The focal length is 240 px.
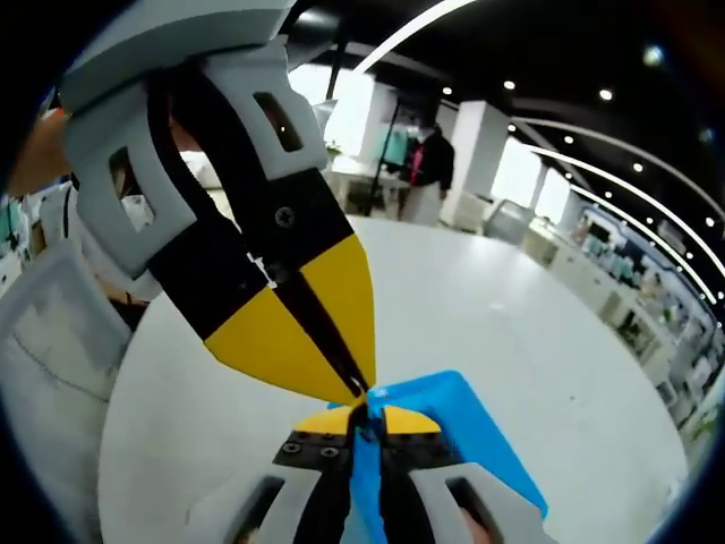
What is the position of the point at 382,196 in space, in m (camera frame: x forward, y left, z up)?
(2.152, -0.156, 0.869)

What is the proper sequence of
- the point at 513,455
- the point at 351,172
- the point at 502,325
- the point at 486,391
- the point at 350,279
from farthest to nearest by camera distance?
the point at 351,172, the point at 502,325, the point at 486,391, the point at 513,455, the point at 350,279

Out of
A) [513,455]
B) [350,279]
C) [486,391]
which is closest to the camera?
[350,279]

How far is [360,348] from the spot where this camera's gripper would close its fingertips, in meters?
0.063

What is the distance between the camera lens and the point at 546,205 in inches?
148.45

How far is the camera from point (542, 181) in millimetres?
3627

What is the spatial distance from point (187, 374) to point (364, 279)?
0.796 ft

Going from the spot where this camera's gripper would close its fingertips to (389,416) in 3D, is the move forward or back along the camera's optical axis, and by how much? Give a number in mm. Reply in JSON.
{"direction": "back", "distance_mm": 29}

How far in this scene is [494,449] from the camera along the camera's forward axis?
0.490 feet

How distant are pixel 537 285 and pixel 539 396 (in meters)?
0.491

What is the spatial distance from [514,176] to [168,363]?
4.950 m

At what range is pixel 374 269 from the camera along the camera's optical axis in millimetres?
464

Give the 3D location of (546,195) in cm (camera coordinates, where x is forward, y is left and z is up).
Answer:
(370.8, -382.5, 196.2)

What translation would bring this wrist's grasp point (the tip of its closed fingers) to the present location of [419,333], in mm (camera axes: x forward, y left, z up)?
(208, -73, -4)

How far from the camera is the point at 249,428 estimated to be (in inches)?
6.71

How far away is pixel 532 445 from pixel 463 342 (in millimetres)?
190

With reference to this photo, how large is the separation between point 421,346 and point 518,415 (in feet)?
0.554

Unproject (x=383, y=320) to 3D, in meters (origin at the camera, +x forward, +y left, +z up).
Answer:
(0.344, -0.025, -0.047)

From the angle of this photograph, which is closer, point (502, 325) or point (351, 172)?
point (502, 325)

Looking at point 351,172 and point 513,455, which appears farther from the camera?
point 351,172

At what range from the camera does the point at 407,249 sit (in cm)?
58.4

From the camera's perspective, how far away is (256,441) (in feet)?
0.533

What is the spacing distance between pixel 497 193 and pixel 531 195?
1072 mm

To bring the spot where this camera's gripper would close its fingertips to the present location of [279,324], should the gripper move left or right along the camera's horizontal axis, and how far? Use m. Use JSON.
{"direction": "left", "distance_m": 0.028}

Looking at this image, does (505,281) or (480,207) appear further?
(480,207)

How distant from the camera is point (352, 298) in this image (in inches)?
2.92

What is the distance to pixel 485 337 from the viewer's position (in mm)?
355
